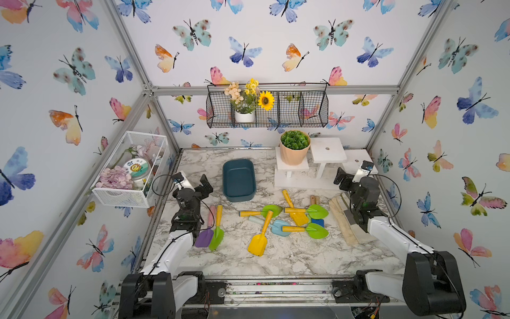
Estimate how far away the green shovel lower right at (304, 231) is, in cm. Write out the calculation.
True span: about 20.7 cm
Edges: (282, 231), (327, 231)
Apparent span = 327 - 282 = 45 px
Focal length: about 200 px
Depth = focal length * true span / apparent span = 200 * 20.7 / 45 = 92.0 cm
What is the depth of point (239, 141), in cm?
124.0
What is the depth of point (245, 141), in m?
1.244
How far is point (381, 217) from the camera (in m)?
0.617
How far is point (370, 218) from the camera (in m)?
0.615
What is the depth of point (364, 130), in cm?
116.5
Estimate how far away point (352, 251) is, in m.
0.854
